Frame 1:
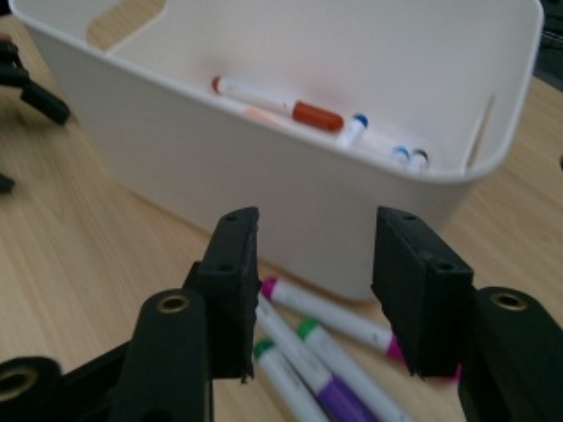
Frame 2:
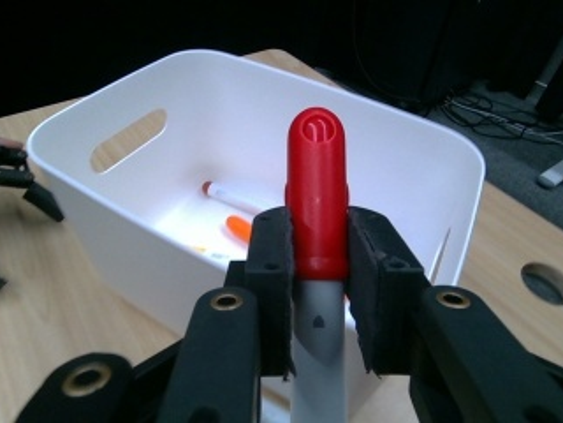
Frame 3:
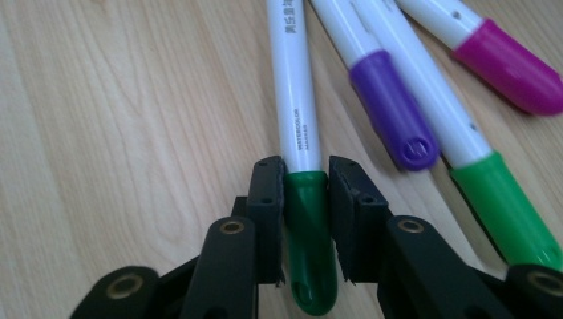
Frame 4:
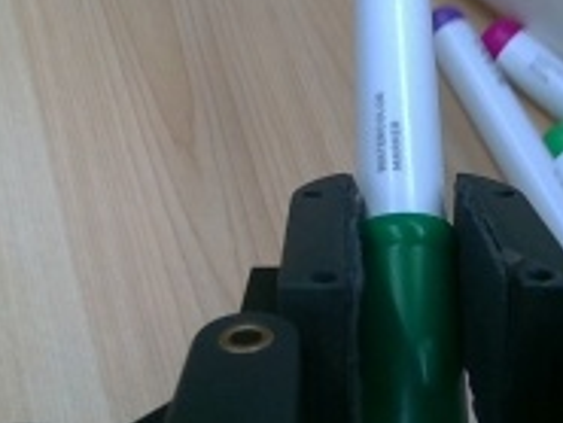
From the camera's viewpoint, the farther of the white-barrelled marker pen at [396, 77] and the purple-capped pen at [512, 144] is the purple-capped pen.
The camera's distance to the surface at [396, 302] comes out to 92 millimeters.
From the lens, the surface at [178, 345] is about 176 millimeters away.
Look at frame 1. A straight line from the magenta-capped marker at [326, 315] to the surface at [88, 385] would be 199 millimeters long.
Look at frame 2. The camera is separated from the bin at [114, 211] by 196 millimeters.
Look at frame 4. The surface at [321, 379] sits 79 millimeters from the camera.
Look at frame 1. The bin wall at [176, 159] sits 213 millimeters from the camera.
